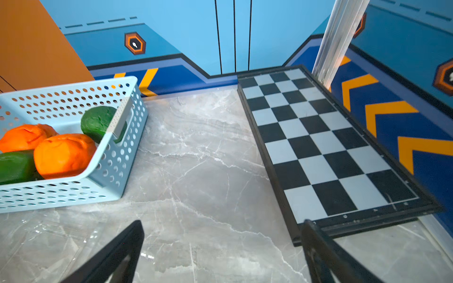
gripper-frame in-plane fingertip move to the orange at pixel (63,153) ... 23.7 cm to the left, 3.6 cm down
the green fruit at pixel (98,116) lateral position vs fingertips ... 22.6 cm to the left
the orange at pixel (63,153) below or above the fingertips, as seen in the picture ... above
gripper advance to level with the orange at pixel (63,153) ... 13.7 cm
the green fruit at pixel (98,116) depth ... 28.6 cm
